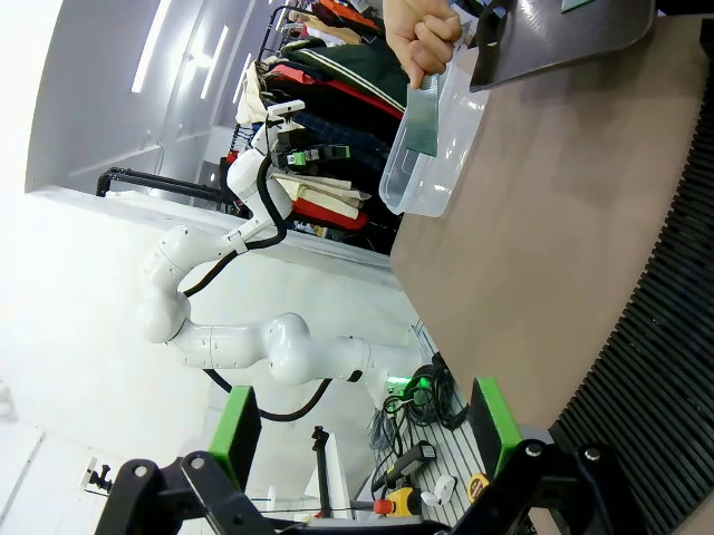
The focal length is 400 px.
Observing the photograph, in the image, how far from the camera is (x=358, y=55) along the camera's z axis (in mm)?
1638

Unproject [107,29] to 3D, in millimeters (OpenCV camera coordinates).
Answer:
(-1568, -1556, 1823)

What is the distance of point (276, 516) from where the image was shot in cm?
113.9

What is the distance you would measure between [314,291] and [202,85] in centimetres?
380.1

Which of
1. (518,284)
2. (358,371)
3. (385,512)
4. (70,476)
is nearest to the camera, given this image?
(518,284)

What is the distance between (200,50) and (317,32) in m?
1.41

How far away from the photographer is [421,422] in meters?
0.89

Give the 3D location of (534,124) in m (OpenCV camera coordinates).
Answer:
(0.276, -0.239, 0.555)

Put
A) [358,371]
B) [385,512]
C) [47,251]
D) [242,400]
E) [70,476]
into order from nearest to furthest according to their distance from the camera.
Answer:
[242,400] < [385,512] < [358,371] < [47,251] < [70,476]

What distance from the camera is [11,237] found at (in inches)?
66.34

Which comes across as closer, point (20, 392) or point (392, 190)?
point (392, 190)

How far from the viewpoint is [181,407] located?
7.437ft

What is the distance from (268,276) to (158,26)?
2.40 m

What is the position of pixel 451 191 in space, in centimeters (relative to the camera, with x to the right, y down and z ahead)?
(18.8, -17.4, 78.4)

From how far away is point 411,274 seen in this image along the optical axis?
35.64 inches

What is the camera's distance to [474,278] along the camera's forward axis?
2.095ft

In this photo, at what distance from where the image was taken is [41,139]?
63.70 inches

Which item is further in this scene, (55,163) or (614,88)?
(55,163)

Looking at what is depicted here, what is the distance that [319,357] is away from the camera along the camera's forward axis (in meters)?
0.95

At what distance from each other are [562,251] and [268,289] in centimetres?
176.3

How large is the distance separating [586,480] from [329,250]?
7.302 feet

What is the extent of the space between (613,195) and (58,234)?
7.672ft

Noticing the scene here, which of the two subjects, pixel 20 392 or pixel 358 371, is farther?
pixel 20 392
